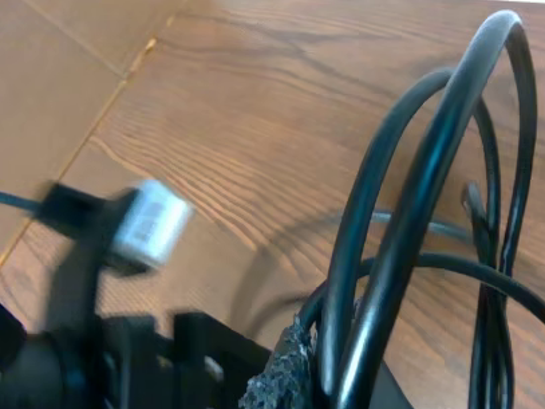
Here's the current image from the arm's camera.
I'd like the distance from the camera to point (518,329).
A) 57.3 cm
B) 30.3 cm
C) 16.1 cm
D) 8.5 cm
-> B
Say whether point (251,32) sits closer to the lens than point (87,101) does.
A) Yes
B) No
-> A
point (27,43) further than 100 cm from cam
A) Yes
B) No
-> B
Distance of point (387,404) from the lens?
A) 3.0 cm
B) 14.4 cm
C) 6.6 cm
-> C
Please tell me the depth of point (184,350) as seen from the camera.
A) 18.9 cm
B) 37.8 cm
-> A
Point (194,309) is how far from the camera?
A) 31.9 cm
B) 48.3 cm
-> B
Estimate the real-world distance between point (194,309) and point (184,350).
A) 18.8 cm
B) 11.7 cm
C) 30.2 cm
-> C
